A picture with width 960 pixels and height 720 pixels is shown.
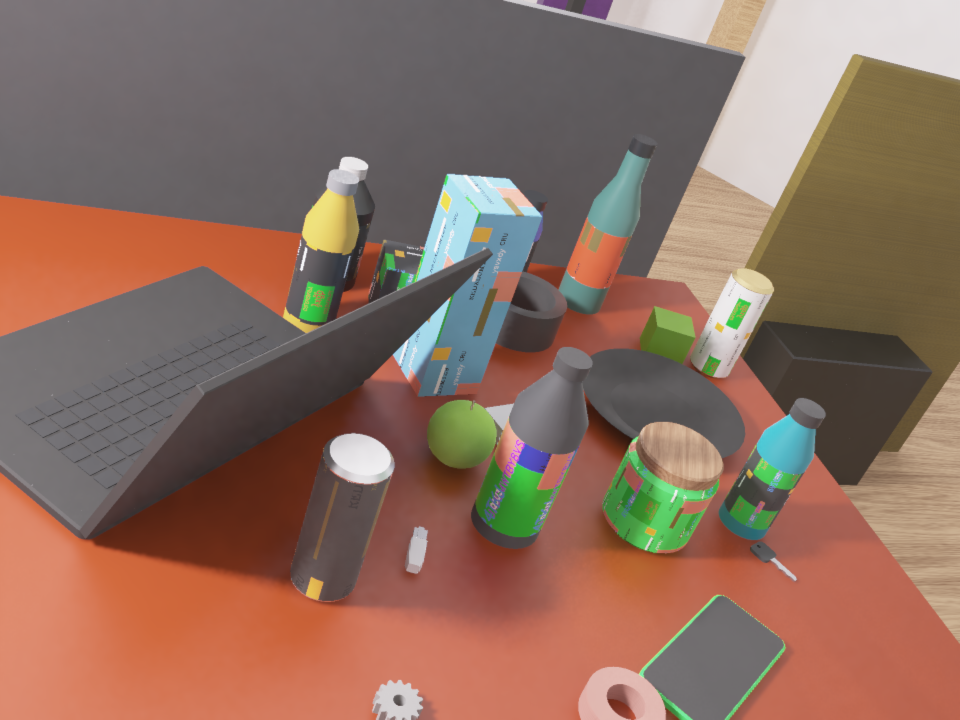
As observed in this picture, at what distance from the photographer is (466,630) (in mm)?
809

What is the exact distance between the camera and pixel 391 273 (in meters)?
1.087

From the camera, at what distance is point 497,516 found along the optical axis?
0.885 meters

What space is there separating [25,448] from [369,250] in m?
0.547

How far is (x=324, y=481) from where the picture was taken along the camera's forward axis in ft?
2.390

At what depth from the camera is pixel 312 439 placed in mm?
941

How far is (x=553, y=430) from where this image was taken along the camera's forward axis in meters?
0.829

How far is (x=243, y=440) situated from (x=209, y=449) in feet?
0.219

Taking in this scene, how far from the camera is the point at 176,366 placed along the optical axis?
37.33 inches

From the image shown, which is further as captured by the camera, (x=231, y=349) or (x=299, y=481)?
(x=231, y=349)

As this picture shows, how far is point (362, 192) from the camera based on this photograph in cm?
111.0

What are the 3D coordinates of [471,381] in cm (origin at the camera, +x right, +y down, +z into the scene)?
(-0.9, 2.3, 106.3)

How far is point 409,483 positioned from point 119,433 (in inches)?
10.10

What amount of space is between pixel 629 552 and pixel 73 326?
56.3 cm

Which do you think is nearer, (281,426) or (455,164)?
(281,426)

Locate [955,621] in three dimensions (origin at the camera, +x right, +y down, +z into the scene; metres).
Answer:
(1.127, 0.620, 2.402)
